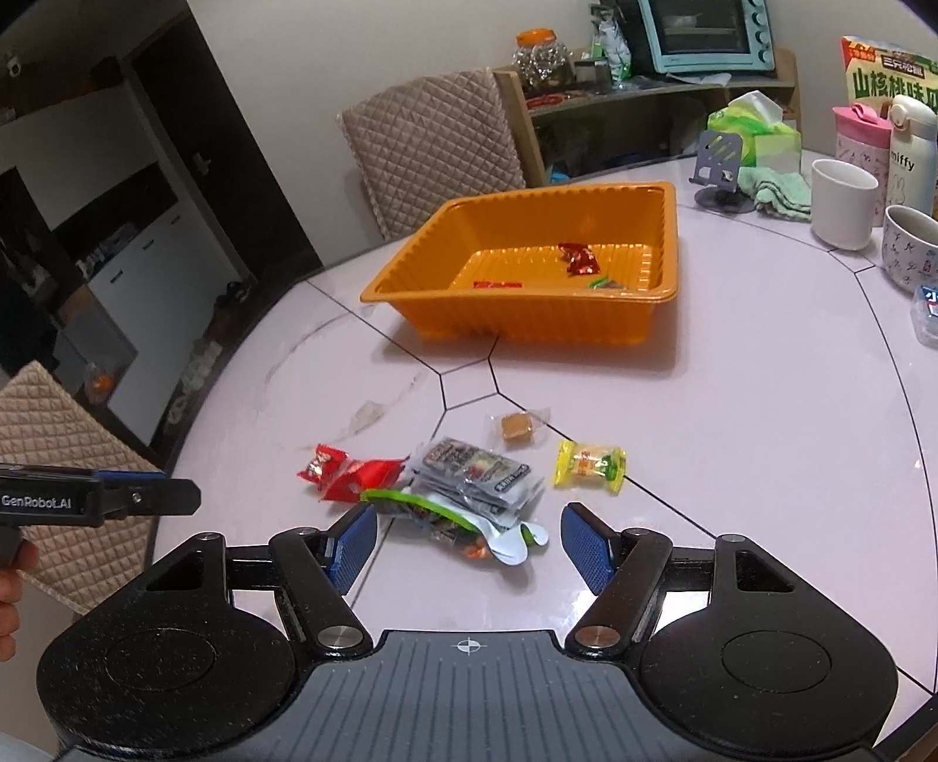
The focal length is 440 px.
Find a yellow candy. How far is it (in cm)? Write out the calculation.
Location: (589, 462)
Endpoints: (555, 463), (626, 472)
Size in the image = √((626 − 555)² + (472 − 463)²) = 72 px
True size ≈ 4.6 cm
Depth = focal length × true size ÷ size in the image = 440 × 4.6 ÷ 72 = 28.1 cm
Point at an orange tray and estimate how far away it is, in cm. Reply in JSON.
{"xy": [527, 319], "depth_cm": 35.6}
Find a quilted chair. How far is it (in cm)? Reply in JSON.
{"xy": [434, 146], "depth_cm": 103.1}
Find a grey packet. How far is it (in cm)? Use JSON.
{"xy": [478, 472], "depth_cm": 27.0}
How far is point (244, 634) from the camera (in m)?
0.053
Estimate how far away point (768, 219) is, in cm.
40.1
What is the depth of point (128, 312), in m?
1.791
